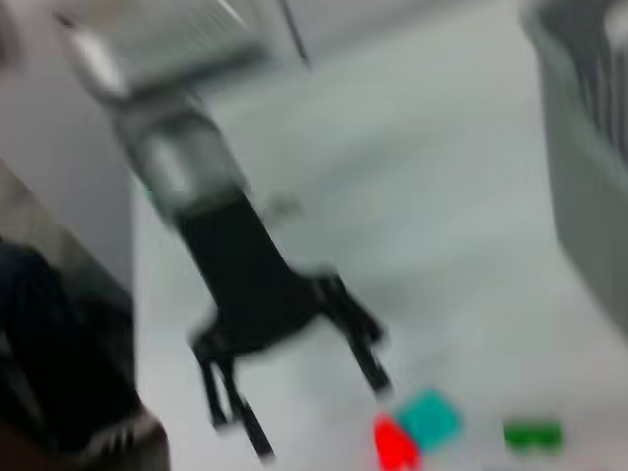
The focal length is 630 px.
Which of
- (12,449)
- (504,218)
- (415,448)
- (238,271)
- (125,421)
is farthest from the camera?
(125,421)

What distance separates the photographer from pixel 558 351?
0.403m

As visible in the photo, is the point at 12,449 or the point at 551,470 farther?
the point at 12,449

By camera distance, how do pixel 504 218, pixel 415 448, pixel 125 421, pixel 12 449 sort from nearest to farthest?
pixel 415 448 < pixel 504 218 < pixel 12 449 < pixel 125 421

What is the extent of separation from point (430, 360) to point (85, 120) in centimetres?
55.1

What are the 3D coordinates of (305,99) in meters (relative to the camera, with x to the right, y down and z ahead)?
(-0.009, -0.153, 0.707)

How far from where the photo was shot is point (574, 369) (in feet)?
1.281

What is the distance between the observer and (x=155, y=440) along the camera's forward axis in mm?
1313

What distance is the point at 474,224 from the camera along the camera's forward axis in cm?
49.8

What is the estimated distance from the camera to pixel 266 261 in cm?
33.1

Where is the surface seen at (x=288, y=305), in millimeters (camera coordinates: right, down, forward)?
(-14, 37, 328)

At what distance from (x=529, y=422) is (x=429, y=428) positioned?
2.35 inches

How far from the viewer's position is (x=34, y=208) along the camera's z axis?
76.08 inches

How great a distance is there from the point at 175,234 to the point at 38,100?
0.919 feet

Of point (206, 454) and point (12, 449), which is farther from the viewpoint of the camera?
point (12, 449)

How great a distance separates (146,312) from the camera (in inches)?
21.93

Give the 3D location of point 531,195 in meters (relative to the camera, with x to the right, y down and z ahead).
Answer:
(0.173, -0.032, 0.499)

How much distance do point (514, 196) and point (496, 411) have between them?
18.7 cm

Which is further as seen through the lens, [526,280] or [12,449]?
[12,449]

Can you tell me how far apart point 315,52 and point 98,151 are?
0.304 m

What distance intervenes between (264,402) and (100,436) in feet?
3.433

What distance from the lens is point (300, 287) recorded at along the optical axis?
0.332 metres

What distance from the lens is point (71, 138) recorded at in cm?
79.6
